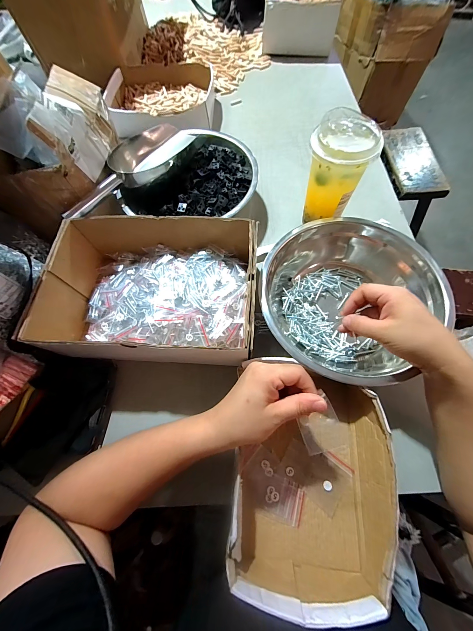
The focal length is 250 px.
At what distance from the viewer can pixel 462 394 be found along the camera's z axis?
0.796ft

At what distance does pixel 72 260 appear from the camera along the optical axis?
0.376 metres

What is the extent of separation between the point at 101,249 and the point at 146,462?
0.349m

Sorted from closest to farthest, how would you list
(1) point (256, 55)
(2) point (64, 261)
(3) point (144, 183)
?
(2) point (64, 261) < (3) point (144, 183) < (1) point (256, 55)

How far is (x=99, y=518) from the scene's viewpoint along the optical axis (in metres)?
0.237

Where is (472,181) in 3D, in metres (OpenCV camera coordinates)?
(1.389, -0.786, 1.447)

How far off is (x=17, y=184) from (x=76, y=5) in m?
0.490

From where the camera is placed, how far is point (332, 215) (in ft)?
1.338

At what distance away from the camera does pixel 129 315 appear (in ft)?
1.225

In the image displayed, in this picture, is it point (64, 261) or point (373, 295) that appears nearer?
point (373, 295)

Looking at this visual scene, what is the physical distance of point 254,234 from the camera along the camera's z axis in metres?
0.347

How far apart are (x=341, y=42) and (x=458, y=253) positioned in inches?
49.00

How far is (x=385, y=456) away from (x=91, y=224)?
1.667 feet

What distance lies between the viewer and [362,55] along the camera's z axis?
968mm

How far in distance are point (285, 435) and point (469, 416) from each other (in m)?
0.197

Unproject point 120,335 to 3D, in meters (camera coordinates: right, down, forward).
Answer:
(-0.174, 0.029, 0.370)

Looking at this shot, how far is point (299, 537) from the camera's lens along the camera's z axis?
0.954ft

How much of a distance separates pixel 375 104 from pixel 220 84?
0.882 meters

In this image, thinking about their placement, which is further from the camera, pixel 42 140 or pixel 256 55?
pixel 256 55

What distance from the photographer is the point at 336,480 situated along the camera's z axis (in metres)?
0.309

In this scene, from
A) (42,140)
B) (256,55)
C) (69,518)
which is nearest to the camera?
(69,518)

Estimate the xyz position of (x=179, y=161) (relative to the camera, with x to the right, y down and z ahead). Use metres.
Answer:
(-0.097, -0.260, 0.414)

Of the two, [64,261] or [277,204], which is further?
[277,204]
